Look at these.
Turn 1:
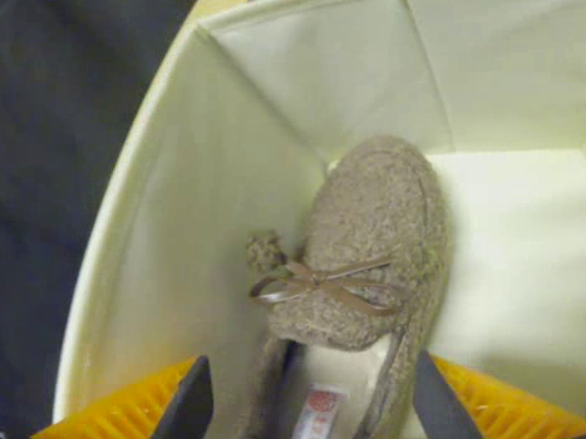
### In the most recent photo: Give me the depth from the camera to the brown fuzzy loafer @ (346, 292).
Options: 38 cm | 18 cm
18 cm

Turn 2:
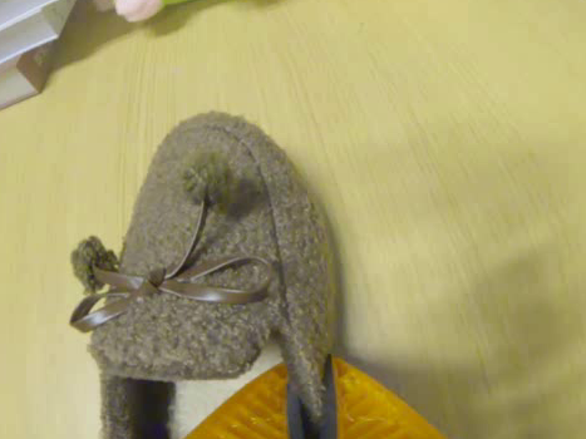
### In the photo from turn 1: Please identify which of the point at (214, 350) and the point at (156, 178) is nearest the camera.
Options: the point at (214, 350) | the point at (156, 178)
the point at (156, 178)

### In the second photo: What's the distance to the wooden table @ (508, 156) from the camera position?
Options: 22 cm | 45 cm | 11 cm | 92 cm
22 cm

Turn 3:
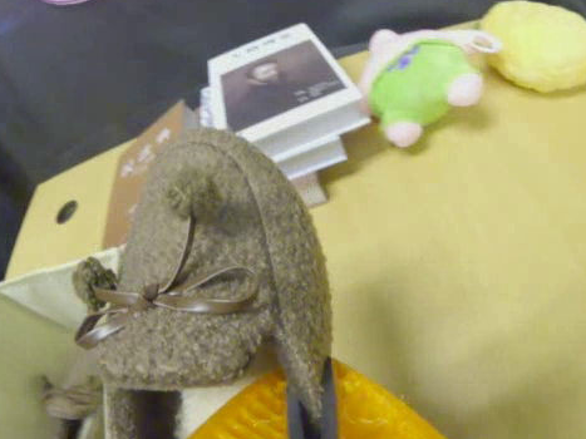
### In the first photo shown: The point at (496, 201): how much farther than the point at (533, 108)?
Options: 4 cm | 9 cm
4 cm

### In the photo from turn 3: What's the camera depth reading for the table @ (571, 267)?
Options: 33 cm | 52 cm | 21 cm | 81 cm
33 cm

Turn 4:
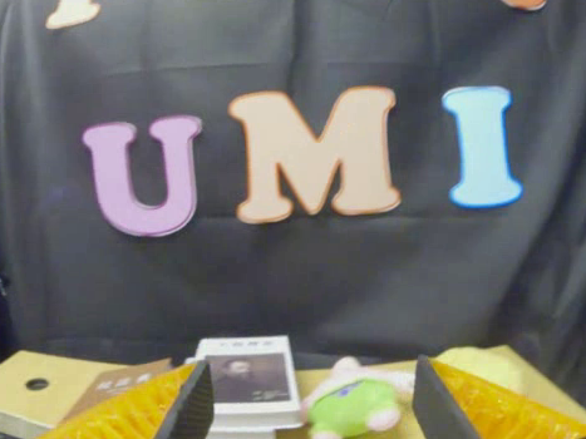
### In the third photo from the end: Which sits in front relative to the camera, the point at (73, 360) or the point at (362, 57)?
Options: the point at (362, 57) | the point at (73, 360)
the point at (73, 360)

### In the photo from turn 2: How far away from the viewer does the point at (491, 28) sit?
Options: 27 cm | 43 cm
27 cm

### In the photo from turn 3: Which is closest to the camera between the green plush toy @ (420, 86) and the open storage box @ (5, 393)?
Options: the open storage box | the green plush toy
the open storage box

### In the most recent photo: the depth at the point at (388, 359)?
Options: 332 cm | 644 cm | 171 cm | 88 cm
88 cm

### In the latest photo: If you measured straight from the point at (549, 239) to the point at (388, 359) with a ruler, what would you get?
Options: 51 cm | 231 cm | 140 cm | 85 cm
51 cm

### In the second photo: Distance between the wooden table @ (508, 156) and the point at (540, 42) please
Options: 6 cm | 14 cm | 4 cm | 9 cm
14 cm

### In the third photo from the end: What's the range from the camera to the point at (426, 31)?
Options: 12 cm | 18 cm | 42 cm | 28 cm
28 cm

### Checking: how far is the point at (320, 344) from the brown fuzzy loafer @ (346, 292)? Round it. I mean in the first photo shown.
3 cm

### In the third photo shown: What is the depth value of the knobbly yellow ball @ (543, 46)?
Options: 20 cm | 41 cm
41 cm

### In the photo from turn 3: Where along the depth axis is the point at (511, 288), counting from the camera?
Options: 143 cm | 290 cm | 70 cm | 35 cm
35 cm

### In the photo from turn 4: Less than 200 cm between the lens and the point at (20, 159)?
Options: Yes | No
Yes

